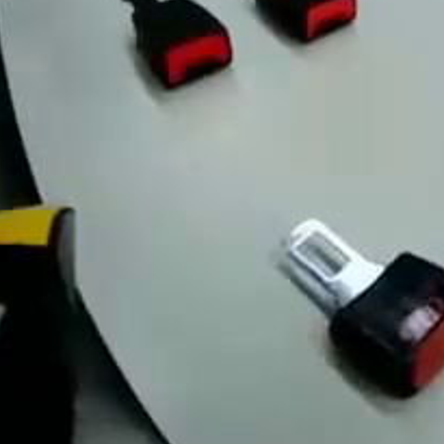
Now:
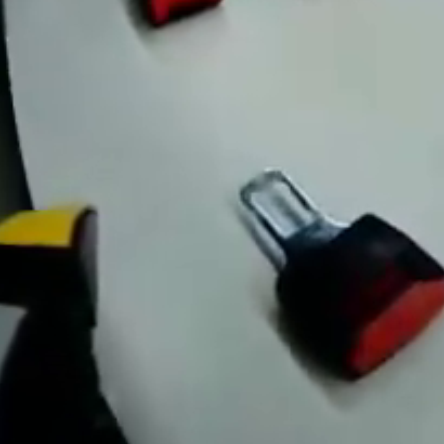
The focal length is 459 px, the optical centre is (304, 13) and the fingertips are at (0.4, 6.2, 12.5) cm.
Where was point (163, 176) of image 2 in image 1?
[202, 235]
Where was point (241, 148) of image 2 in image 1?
[273, 206]
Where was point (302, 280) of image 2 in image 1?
[351, 317]
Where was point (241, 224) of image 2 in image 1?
[286, 274]
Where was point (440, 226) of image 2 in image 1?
out of view
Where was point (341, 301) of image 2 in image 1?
[393, 330]
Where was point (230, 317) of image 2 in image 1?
[287, 358]
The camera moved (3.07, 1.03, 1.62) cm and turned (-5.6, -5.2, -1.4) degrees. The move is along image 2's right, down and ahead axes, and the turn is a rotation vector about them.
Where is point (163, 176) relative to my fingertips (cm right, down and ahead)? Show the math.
In image 1: (202, 235)
Lens distortion: significant, but it mostly cancels in the depth
Corrected for the turn = (202, 235) rotated by (5.6, 5.2, 1.4) degrees = (244, 177)
Parallax in x = 244 - 163 = 81 px
Pixels from centre = 244 - 304 = -60 px
Depth = (focal length * move right - pixels from centre * move ahead) / parallax = (459 * 3.07 - (-60) * 1.62) / 81 = (1409.13 - (-97.2)) / 81 = 1506.33 / 81 = 18.6 cm
Right of the camera ≈ -6.2 cm
Down from the camera ≈ 7.2 cm
From the fingertips = (right, down, depth) - fingertips = (-6.2, 7.2, 18.6) - (0.4, 6.2, 12.5) = (-6.6, 1.0, 6.1) cm
If I closed now, would that point be between the fingertips? no
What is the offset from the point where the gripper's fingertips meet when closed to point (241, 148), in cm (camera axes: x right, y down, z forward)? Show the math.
In image 1: (273, 206)
Lens distortion: significant, but it mostly cancels in the depth
Corrected for the turn = (273, 206) rotated by (5.6, 5.2, 1.4) degrees = (311, 154)
Parallax in x = 311 - 241 = 70 px
Pixels from centre = 311 - 304 = 7 px
Depth = (focal length * move right - pixels from centre * move ahead) / parallax = (459 * 3.07 - 7 * 1.62) / 70 = (1409.13 - 11.34) / 70 = 1397.79 / 70 = 20.0 cm
Right of the camera ≈ -2.9 cm
Down from the camera ≈ 6.1 cm
From the fingertips = (right, down, depth) - fingertips = (-2.9, 6.1, 20.0) - (0.4, 6.2, 12.5) = (-3.3, -0.1, 7.5) cm
If I closed now, would that point be between the fingertips? no
